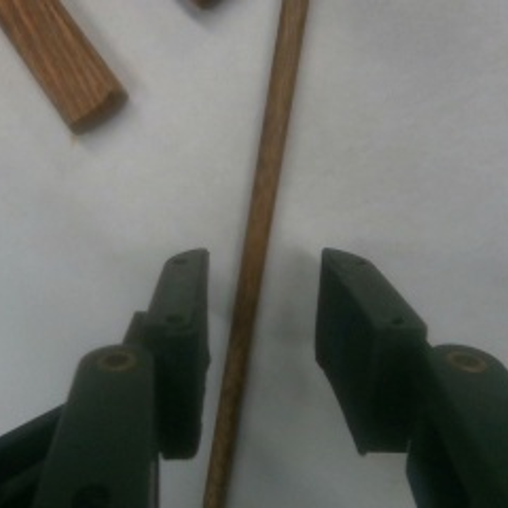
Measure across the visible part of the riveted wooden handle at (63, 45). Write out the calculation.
Actual size ≈ 1.6 cm
Edge pixels: (29, 69), (82, 33)
Size in the image = √((82 − 29)² + (69 − 33)²) = 64 px
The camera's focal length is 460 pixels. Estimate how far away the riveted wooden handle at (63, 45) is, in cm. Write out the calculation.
Distance = focal length × actual size / size in the image = 460 × 1.6 / 64 = 11.5 cm
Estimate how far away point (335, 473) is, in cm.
12.0
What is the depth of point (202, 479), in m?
0.12
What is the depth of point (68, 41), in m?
0.11
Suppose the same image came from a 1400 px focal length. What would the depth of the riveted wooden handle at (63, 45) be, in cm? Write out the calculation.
Distance = focal length × actual size / size in the image = 1400 × 1.6 / 64 = 35.0 cm
